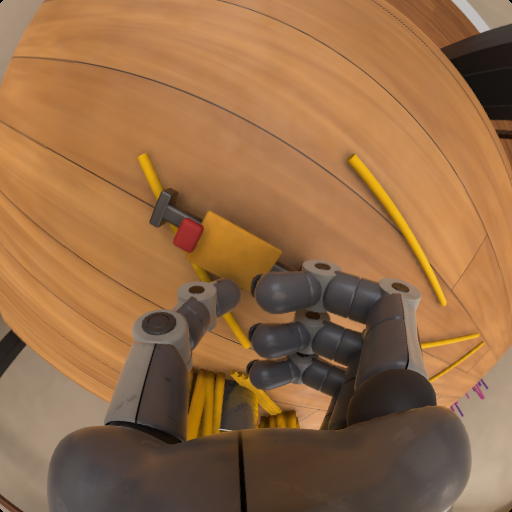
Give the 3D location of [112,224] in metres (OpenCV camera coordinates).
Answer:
(-0.139, -0.031, 0.177)

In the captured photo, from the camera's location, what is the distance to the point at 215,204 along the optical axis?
0.172 metres

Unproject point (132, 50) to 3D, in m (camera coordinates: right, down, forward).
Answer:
(-0.111, -0.185, 0.108)

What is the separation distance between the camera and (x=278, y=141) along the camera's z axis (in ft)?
0.495

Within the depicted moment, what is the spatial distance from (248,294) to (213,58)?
215mm

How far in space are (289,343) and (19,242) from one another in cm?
38.3

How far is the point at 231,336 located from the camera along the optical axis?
23.2cm

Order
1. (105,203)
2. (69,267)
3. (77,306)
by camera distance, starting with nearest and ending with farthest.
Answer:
(105,203), (69,267), (77,306)

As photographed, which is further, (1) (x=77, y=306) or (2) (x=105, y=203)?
(1) (x=77, y=306)

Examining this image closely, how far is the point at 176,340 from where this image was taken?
0.088m

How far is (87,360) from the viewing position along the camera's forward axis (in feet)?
0.909

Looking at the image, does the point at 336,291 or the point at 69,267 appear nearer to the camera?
the point at 336,291

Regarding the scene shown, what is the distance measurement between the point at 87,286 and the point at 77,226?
77 mm

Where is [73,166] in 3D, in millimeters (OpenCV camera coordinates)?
(-184, -90, 151)

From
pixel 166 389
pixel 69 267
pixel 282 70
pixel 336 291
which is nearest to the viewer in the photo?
pixel 166 389

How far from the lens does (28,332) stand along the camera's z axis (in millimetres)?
270

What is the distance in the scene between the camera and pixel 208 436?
0.099 ft

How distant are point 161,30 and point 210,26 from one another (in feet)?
0.149

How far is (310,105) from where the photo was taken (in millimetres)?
138

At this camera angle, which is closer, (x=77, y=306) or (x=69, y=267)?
(x=69, y=267)

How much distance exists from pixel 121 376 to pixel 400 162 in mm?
241

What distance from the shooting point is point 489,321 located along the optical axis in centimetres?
25.2

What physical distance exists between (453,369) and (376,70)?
23.51 inches
